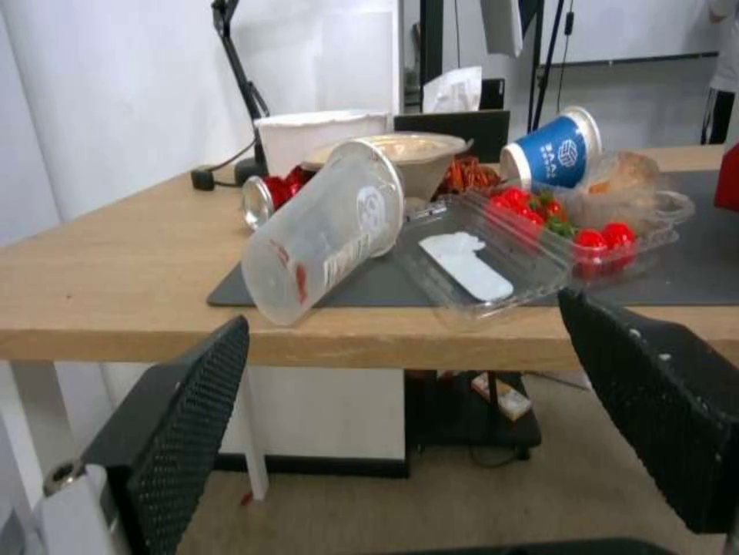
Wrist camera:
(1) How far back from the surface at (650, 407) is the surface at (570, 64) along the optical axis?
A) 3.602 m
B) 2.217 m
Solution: B
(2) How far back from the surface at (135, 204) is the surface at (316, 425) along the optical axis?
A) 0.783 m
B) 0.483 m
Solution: B
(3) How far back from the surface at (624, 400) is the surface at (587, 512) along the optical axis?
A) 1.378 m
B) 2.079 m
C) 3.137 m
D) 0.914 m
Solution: D
